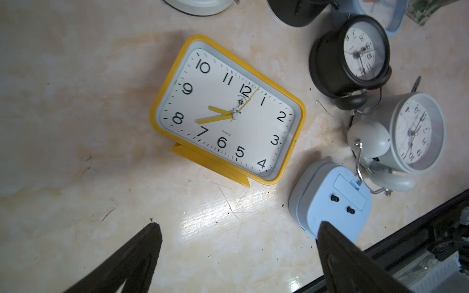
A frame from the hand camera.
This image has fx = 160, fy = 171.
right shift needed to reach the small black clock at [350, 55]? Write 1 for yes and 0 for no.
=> 1
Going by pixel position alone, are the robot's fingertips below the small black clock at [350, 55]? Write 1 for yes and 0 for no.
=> 1.
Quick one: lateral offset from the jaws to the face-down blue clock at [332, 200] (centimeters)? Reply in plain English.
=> For the fingers to line up with the face-down blue clock at [332, 200], the hand should shift 11.5 centimeters to the right.
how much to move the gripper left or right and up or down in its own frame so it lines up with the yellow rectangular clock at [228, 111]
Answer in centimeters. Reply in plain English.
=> The sideways and vertical offset from the gripper's axis to the yellow rectangular clock at [228, 111] is 0.8 centimeters to the left and 3.5 centimeters up.
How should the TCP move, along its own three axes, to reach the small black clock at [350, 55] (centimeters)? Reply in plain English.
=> The TCP reaches the small black clock at [350, 55] after a tool-frame translation of 14.1 centimeters to the right, 8.4 centimeters up and 16.3 centimeters forward.
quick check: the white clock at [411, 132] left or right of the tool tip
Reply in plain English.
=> Relative to the end effector, the white clock at [411, 132] falls on the right.
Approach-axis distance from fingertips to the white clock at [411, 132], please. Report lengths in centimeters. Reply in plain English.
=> In the gripper's forward direction, the gap from the tips to the white clock at [411, 132] measures 13.5 centimeters.
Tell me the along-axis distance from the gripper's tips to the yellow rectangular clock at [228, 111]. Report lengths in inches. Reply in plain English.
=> For the fingertips to be even with the yellow rectangular clock at [228, 111], the arm must advance 4.1 inches.
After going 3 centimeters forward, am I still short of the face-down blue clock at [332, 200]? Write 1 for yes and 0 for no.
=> 1
